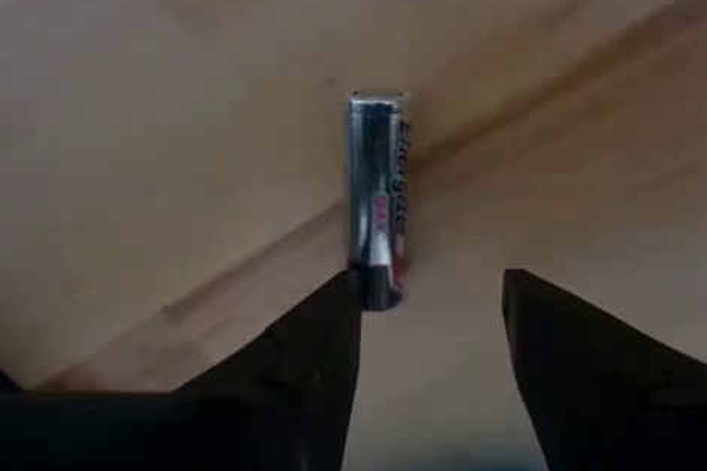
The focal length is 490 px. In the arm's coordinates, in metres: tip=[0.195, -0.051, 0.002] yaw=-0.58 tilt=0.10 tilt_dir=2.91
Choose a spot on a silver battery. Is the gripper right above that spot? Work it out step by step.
Silver battery: at (378, 196)
Spot straight below the gripper: (434, 268)
Error right in the image ≈ -0.013 m
Error up in the image ≈ 0.023 m
Image right, in the arm's axes = (cos(yaw), sin(yaw)) = (cos(-0.58), sin(-0.58)) = (0.836, -0.548)
Image up, in the arm's axes = (-sin(yaw), cos(yaw)) = (0.548, 0.836)
Move = error right · image right + error up · image up = -0.013 · (0.836, -0.548) + 0.023 · (0.548, 0.836) = (0.002, 0.026) m
Target = tip + move = (0.195, -0.051) + (0.002, 0.026) = (0.197, -0.025) m
Length of the move = √(0.002² + 0.026²) = 0.026 m
Lined up (within 0.02 m)? 0.026 ≥ 0.02, so no
